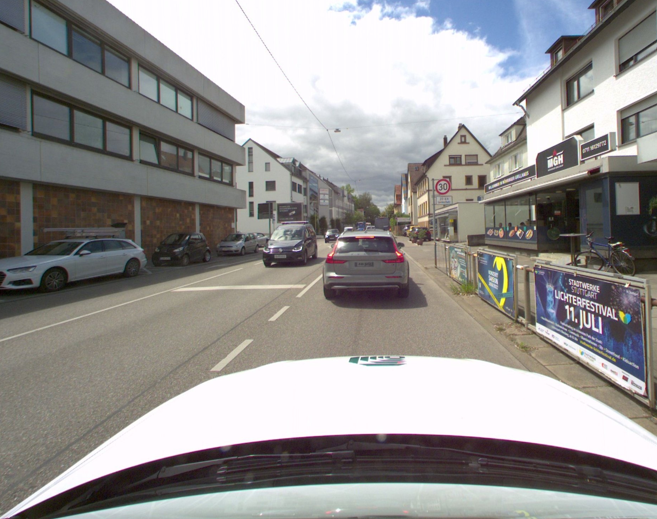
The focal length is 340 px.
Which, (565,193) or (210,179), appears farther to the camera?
(210,179)

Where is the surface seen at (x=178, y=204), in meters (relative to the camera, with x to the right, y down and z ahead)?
(-9.15, -3.48, 22.62)

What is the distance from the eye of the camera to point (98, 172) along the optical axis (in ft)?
53.7

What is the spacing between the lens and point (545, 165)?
11686mm

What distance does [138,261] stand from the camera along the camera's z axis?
45.6ft

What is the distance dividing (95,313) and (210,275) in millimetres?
5621

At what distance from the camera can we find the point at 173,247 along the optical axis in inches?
662

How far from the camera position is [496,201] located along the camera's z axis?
648 inches

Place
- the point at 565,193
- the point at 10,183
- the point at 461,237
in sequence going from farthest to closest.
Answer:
the point at 461,237, the point at 10,183, the point at 565,193

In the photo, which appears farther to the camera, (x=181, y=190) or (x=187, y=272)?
(x=181, y=190)

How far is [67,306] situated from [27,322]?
1.49 meters

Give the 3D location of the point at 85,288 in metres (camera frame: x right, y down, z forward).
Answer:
(-7.22, 0.78, 11.59)

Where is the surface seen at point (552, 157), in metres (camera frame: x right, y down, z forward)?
(7.93, -3.52, 10.90)

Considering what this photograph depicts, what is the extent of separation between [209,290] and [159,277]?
4901 millimetres

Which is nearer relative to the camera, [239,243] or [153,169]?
[153,169]

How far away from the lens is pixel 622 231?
8284mm

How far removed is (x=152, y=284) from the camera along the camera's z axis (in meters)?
11.6

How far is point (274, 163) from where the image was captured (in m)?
55.9

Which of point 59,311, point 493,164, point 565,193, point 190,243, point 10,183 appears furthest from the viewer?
point 493,164

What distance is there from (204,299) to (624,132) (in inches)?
601

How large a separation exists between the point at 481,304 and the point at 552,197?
1192cm

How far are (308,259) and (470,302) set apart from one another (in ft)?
32.1

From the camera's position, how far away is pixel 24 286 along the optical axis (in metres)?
10.2
